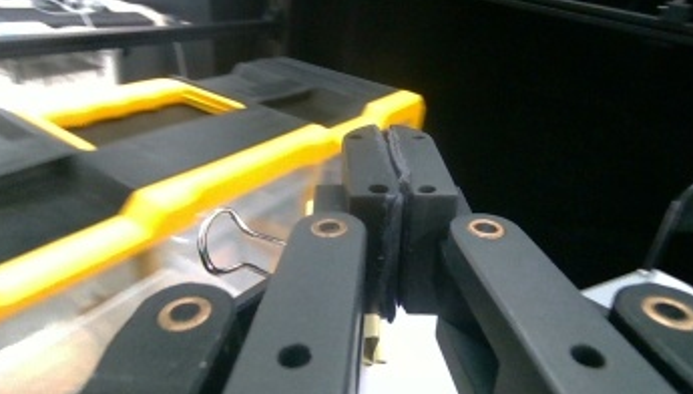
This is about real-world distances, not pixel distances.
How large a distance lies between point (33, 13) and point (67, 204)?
191.2 centimetres

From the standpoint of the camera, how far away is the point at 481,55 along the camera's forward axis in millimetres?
1346

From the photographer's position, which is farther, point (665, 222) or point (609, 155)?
point (609, 155)

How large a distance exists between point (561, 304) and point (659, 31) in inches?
50.54

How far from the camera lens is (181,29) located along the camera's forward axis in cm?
159.5

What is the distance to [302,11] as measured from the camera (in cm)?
167.3

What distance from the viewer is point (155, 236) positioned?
18.2 cm

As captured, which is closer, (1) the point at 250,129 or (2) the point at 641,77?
(1) the point at 250,129

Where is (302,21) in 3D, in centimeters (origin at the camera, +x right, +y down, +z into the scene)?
(-17.0, -67.7, 168.6)

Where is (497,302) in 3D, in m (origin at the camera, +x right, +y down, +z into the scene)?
(0.022, 0.015, 0.062)

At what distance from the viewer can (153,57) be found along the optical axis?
210.8 centimetres

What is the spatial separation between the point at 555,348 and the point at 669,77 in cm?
134.2

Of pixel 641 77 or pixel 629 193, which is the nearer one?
pixel 641 77

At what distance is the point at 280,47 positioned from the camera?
5.722 ft

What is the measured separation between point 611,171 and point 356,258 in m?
1.40

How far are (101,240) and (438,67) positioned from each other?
1405 millimetres

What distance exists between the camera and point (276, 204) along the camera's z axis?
25.6 cm

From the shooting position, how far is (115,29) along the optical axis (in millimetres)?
1447

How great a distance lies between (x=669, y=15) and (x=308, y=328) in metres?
1.31

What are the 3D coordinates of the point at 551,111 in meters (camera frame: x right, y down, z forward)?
(0.607, -0.253, 1.280)

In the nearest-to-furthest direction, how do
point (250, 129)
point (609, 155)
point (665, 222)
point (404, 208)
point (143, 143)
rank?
point (404, 208), point (143, 143), point (250, 129), point (665, 222), point (609, 155)

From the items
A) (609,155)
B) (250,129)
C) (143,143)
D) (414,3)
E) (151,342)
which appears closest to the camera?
(151,342)

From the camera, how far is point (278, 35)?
1731mm
